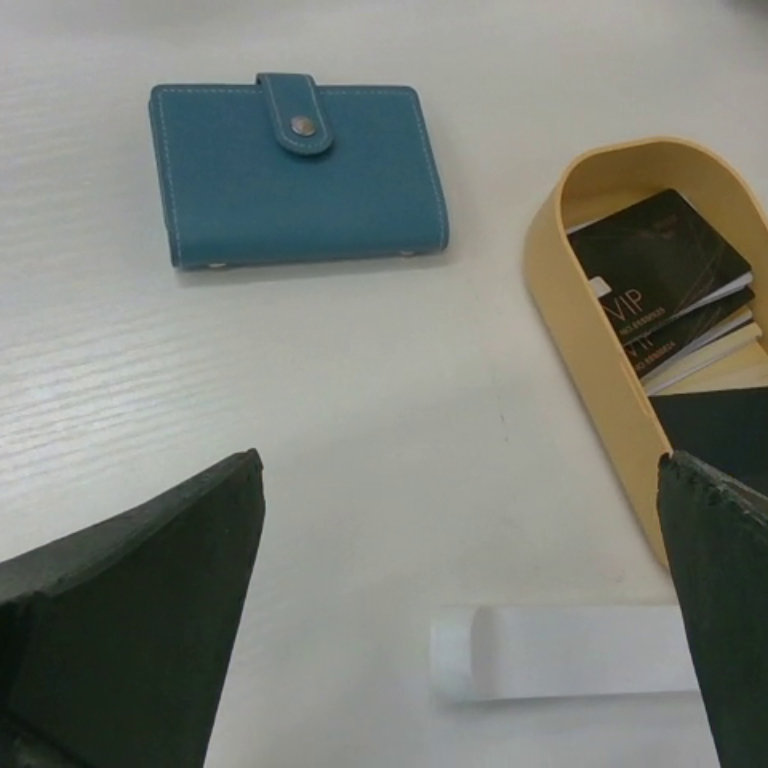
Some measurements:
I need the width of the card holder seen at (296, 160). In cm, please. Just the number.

10.3

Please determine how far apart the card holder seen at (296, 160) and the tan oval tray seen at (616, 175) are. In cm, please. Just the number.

13.4

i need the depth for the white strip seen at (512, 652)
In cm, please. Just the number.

22.7

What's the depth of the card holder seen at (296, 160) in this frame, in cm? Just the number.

26.0

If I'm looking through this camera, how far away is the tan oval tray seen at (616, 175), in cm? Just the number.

29.7

